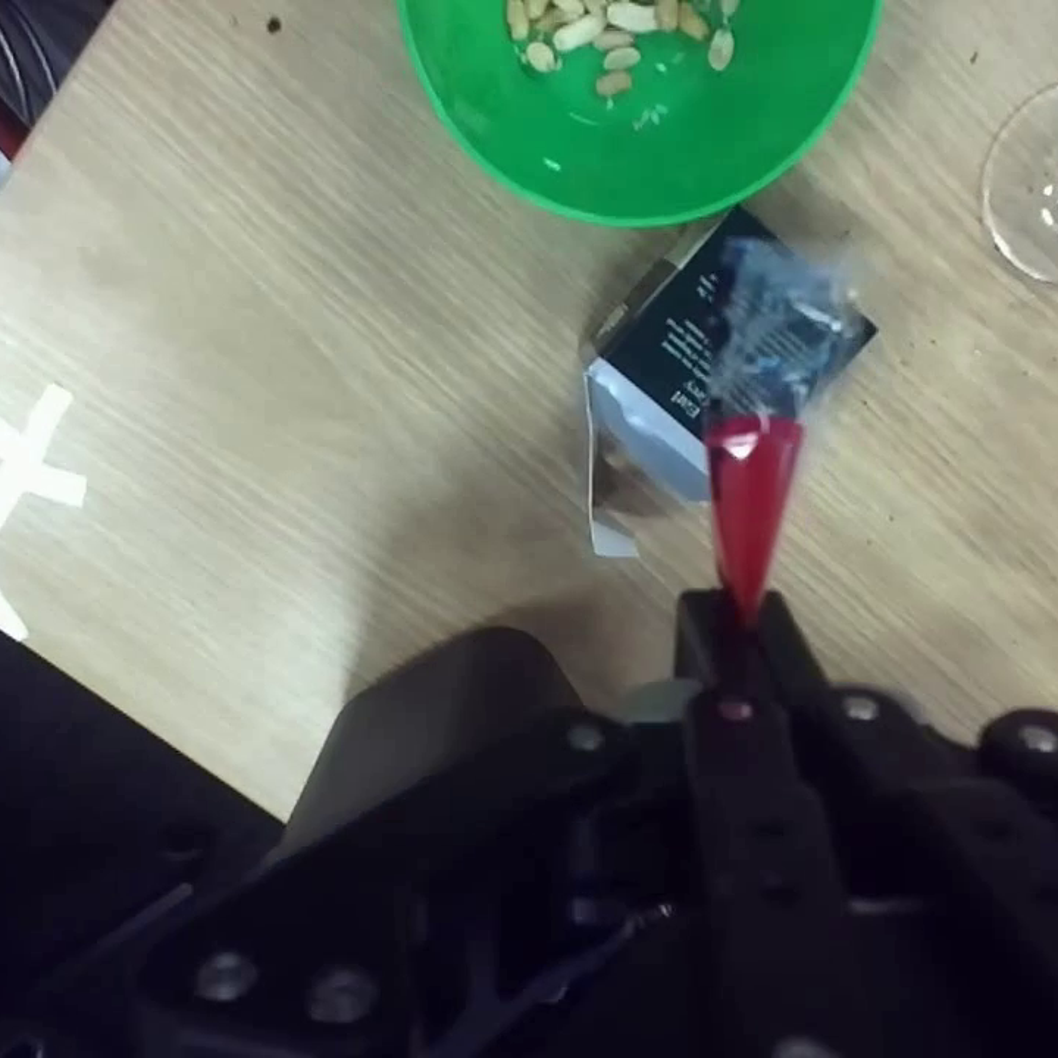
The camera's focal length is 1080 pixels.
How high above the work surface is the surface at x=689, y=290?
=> approximately 0.066m
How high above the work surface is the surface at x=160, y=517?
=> approximately 0.000m
